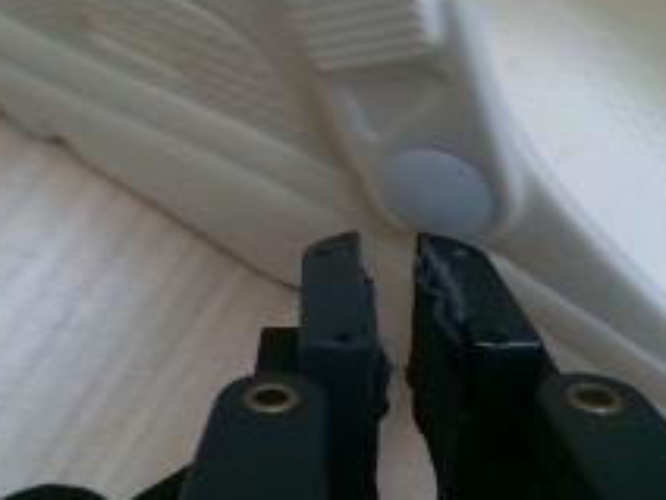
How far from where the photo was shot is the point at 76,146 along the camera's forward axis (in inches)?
5.44

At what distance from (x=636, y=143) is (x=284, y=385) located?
0.119 m

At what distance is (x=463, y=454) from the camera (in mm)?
79

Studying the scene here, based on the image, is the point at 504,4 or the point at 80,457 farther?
the point at 504,4

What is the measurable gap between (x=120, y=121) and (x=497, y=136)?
0.074 meters

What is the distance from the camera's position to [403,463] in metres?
0.137

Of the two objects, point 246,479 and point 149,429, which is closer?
point 246,479

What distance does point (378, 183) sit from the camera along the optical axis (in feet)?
0.307

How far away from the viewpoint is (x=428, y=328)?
9.0 cm

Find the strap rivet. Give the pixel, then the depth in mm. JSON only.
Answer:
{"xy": [441, 190], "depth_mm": 91}

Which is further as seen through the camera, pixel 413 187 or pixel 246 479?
pixel 413 187

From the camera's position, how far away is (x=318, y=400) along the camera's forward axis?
73mm

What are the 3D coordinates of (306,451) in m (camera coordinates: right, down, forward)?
(-0.003, 0.019, 0.065)

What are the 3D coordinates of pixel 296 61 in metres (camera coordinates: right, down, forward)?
(-0.005, -0.026, 0.097)

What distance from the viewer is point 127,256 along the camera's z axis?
0.449 ft

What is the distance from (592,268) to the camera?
97mm

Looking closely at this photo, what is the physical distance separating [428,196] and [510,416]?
0.101 feet

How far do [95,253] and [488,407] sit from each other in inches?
3.49
